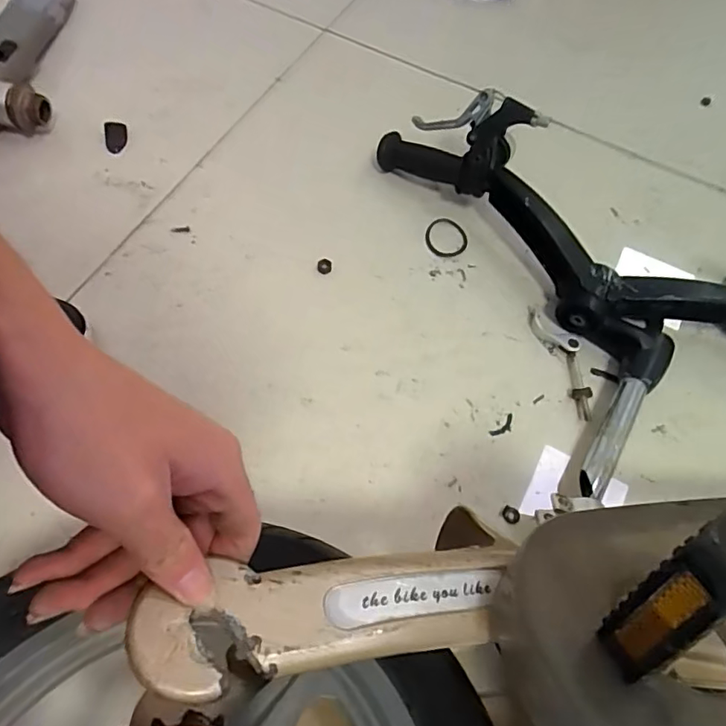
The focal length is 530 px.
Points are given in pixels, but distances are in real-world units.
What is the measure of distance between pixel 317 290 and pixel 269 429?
0.139 metres

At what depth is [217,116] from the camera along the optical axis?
617 millimetres

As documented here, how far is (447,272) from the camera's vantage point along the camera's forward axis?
1.660ft

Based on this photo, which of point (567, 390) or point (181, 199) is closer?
point (567, 390)

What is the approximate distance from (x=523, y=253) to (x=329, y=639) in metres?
0.414

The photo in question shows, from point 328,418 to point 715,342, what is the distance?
1.198ft

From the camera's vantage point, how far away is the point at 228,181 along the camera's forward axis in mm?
535

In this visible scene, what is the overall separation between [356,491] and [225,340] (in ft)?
0.566

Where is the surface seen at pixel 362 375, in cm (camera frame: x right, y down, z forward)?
(-0.1, 1.1, 45.6)

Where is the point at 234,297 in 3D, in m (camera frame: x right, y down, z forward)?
(-0.117, -0.060, 0.485)

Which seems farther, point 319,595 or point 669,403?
point 669,403

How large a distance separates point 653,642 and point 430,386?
0.933 feet

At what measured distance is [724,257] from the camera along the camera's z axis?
0.529 meters

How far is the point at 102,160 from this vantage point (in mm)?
534

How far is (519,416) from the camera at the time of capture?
1.466 ft

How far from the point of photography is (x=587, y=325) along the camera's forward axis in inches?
18.22

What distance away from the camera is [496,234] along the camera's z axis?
0.524 meters

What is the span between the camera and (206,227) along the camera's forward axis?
506 mm

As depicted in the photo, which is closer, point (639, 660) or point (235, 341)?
point (639, 660)

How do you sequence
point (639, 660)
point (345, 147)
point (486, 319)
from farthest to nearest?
point (345, 147)
point (486, 319)
point (639, 660)

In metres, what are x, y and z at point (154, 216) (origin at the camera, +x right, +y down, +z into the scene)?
(-0.202, -0.143, 0.514)

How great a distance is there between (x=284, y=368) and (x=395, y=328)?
10.5cm

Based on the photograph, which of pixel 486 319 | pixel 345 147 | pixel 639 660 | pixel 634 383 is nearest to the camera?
pixel 639 660
